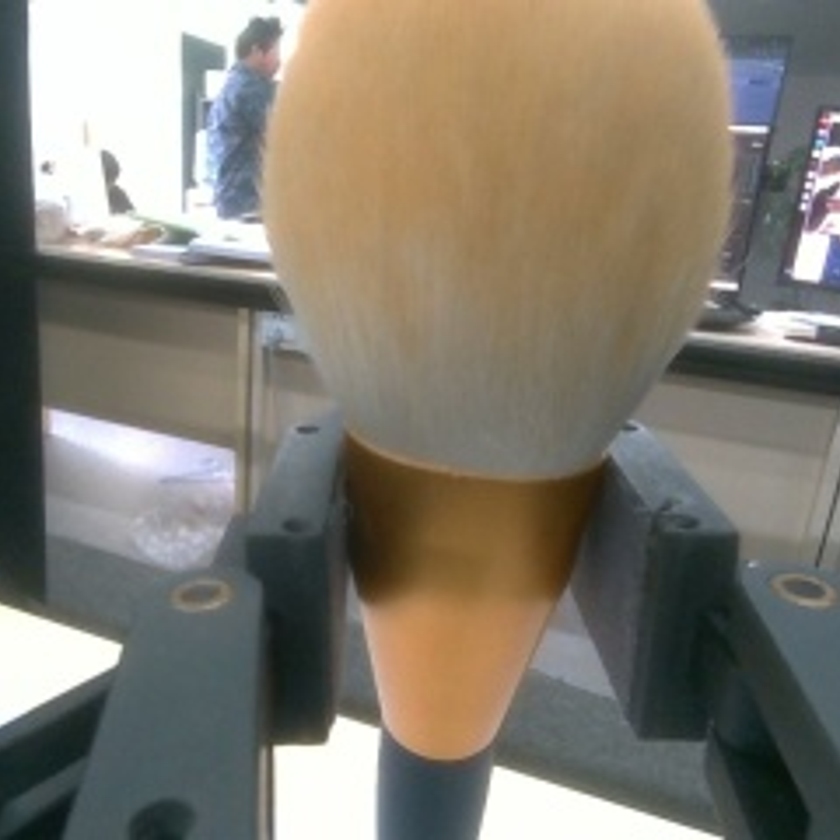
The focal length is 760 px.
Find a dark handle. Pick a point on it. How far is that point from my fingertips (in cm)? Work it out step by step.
Where the fingertips would meet: at (452, 464), depth ≈ 11.2 cm
Dark handle: at (432, 796), depth ≈ 11.0 cm
Forward = object depth - fingertip depth = 11.0 - 11.2 = -0.2 cm
Right of the fingertips ≈ -0.3 cm
Down from the fingertips ≈ 4.8 cm
Total distance = sqrt(forward^2 + right^2 + down^2) = sqrt((-0.2)^2 + (-0.3)^2 + 4.8^2) = 4.8 cm
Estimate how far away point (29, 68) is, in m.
1.133
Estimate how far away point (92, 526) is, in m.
2.173
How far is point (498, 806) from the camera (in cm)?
38.6
